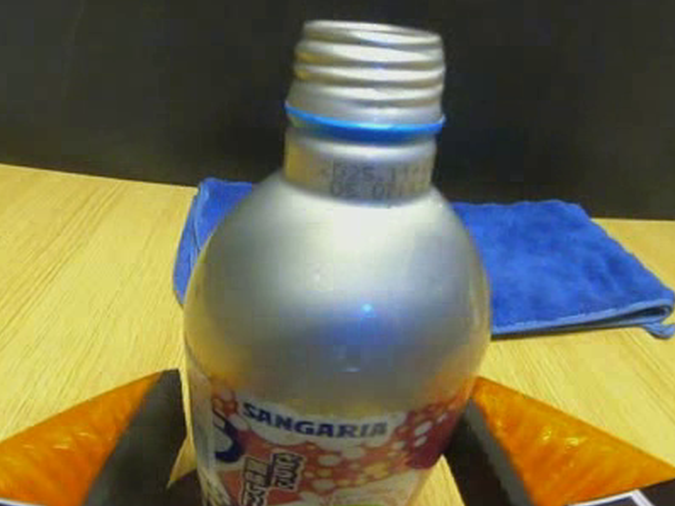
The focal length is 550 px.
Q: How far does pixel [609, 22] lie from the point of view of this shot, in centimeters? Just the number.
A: 36.5
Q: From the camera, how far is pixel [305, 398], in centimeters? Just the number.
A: 9.4
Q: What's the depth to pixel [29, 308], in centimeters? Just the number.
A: 28.4
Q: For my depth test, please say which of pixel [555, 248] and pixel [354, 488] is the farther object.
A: pixel [555, 248]
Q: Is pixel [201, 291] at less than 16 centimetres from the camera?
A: Yes.
